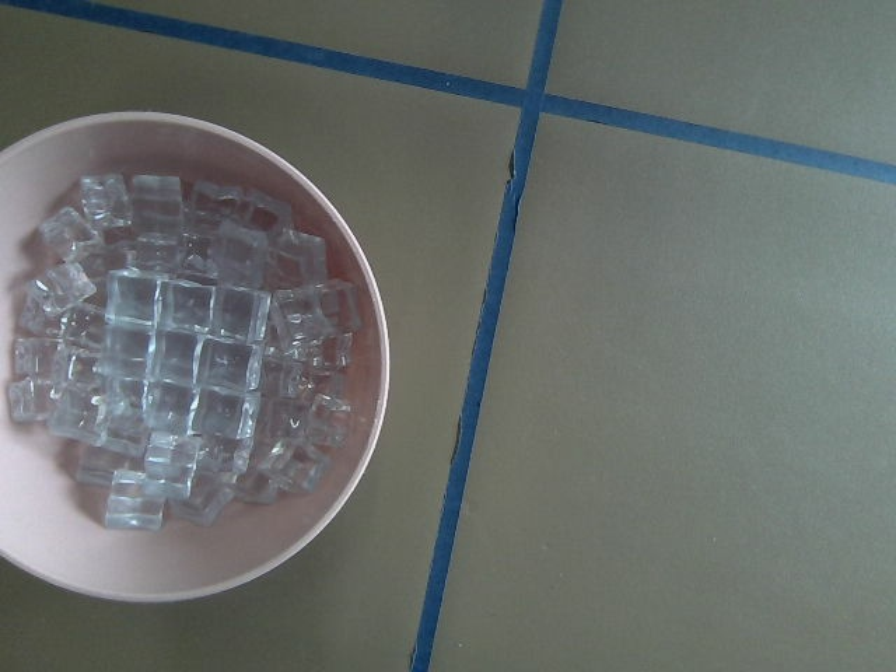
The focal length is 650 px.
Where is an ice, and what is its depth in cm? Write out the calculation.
Pixel: (66, 234)
Endpoints: (53, 250), (84, 220)
Size in the image = √((84 − 53)² + (250 − 220)²) = 43 px
Actual size ≈ 2.1 cm
Depth = focal length × actual size / size in the image = 650 × 2.1 / 43 = 31.7 cm
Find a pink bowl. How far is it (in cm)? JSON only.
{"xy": [53, 538], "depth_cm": 28.8}
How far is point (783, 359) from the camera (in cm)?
36.6
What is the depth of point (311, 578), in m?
0.37
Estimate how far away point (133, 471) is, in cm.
31.5
